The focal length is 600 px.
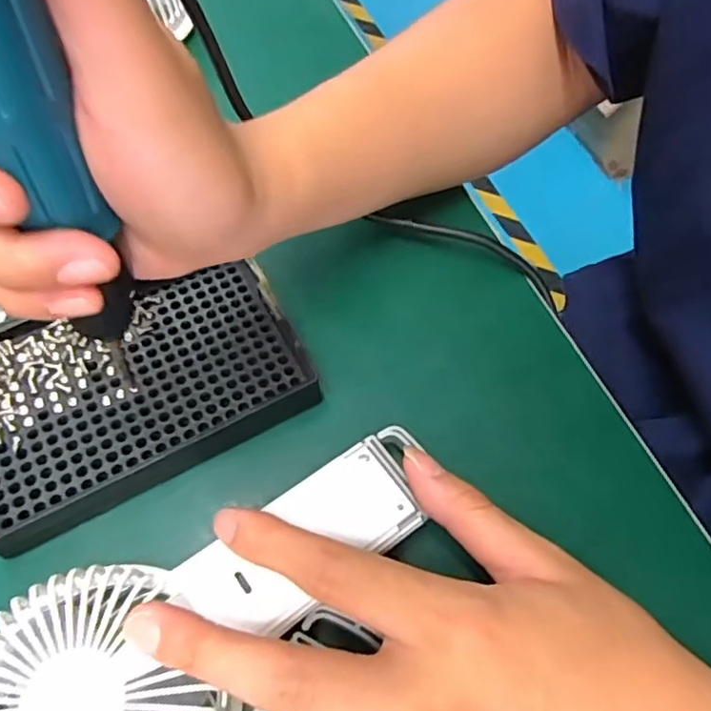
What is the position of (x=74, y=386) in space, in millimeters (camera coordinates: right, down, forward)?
(-117, 13, 256)

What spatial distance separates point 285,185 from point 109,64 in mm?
81

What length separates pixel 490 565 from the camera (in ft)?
0.70

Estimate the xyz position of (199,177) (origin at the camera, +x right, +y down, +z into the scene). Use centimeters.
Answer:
(-4.1, -4.7, 16.0)

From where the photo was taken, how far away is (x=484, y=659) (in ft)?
0.56

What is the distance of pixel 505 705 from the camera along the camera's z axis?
0.551 feet

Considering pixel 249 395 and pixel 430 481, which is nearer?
pixel 430 481

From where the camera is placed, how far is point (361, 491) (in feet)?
0.75

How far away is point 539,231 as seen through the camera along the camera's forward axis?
58.7 centimetres

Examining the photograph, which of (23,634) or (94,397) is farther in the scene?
(94,397)

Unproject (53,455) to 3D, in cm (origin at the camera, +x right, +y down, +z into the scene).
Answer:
(-12.0, 4.0, 24.3)

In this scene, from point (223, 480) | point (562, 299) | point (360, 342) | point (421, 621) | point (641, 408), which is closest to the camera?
point (421, 621)

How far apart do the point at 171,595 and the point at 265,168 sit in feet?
0.48

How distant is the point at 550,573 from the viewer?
200 millimetres

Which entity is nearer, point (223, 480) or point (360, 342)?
point (223, 480)

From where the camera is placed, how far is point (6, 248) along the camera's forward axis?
153 millimetres

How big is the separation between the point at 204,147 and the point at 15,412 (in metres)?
0.15

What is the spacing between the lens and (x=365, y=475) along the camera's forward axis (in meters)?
0.23

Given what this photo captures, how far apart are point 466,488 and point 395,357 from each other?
8.0 centimetres

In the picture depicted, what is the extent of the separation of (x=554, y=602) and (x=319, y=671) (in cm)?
7.3

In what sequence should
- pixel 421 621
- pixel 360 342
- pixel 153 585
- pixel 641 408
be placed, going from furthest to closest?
pixel 641 408, pixel 360 342, pixel 153 585, pixel 421 621

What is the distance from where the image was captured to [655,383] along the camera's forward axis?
339 millimetres

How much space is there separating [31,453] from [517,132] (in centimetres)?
27.4
